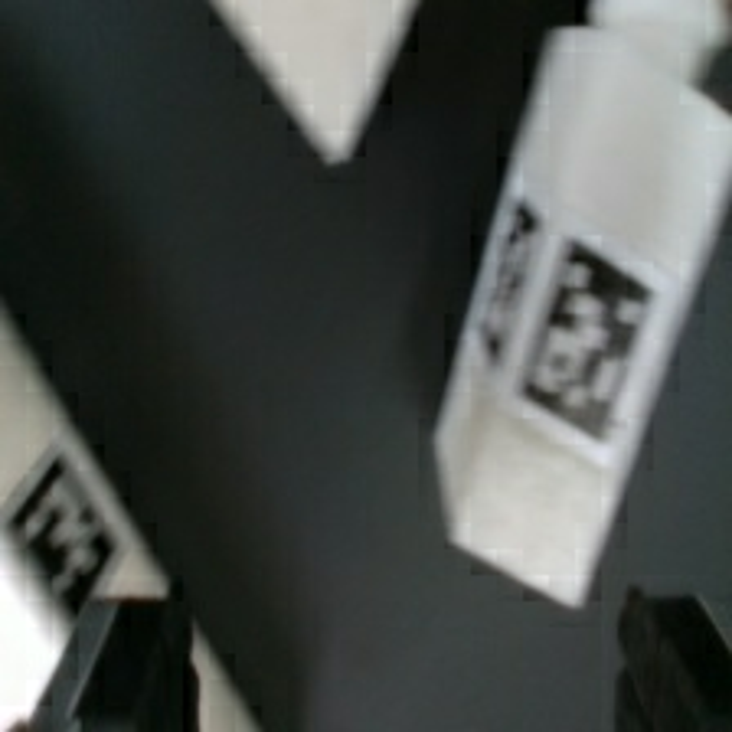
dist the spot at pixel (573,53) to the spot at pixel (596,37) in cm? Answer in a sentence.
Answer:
My estimate is 0.8 cm.
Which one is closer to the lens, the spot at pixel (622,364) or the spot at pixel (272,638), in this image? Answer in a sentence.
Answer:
I'd say the spot at pixel (622,364).
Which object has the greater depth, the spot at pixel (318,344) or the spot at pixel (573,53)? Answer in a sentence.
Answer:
It's the spot at pixel (318,344).
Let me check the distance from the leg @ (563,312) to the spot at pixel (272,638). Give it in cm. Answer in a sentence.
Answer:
The distance is about 9.5 cm.
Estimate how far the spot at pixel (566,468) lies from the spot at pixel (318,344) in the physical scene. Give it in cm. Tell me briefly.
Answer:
Estimated: 6.2 cm.
